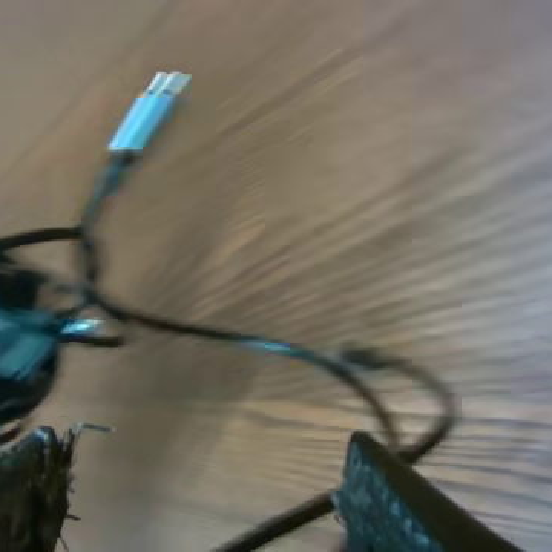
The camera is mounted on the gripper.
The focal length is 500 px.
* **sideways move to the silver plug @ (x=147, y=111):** Left 6.6 centimeters
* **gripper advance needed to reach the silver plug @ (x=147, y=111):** 43.5 centimeters
